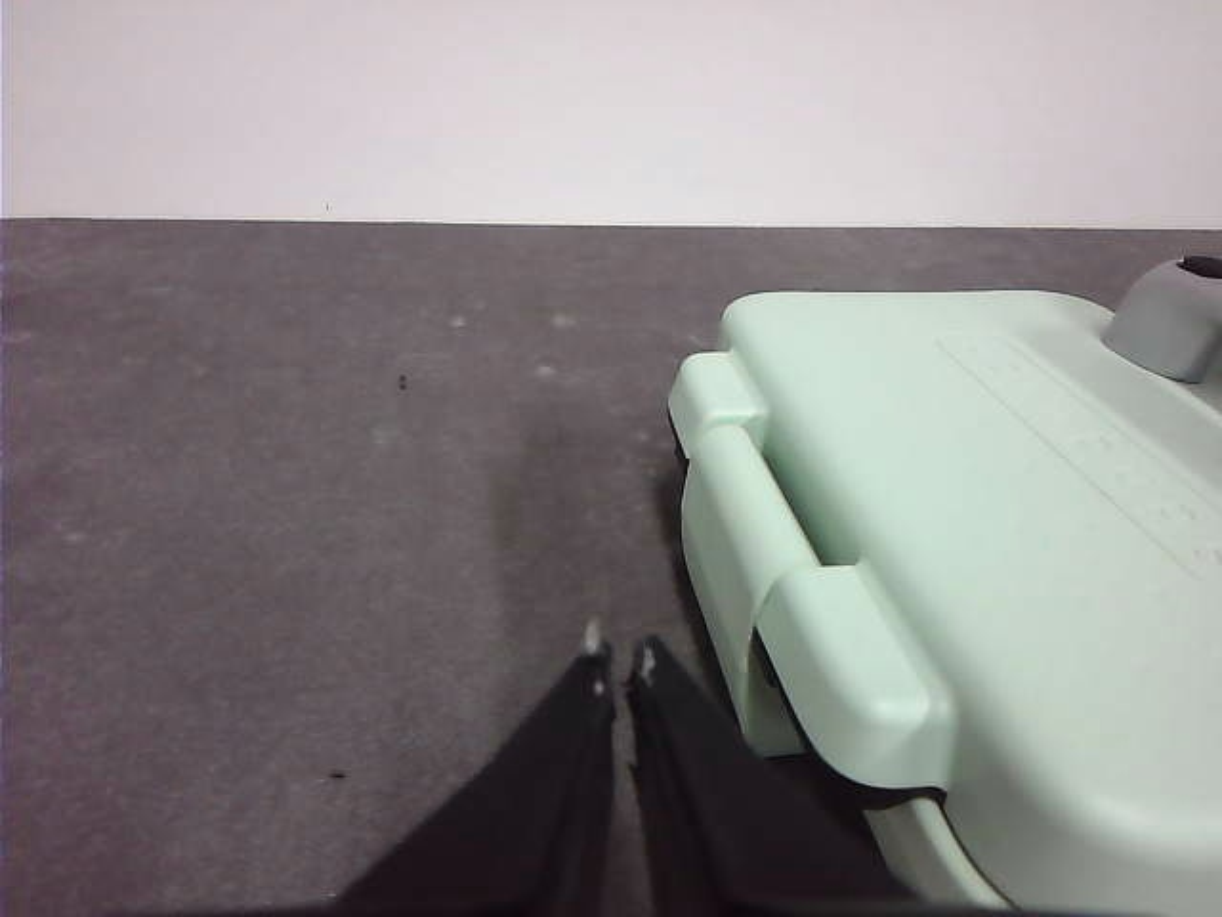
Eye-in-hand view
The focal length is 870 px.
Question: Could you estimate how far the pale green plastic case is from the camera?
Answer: 20.9 centimeters

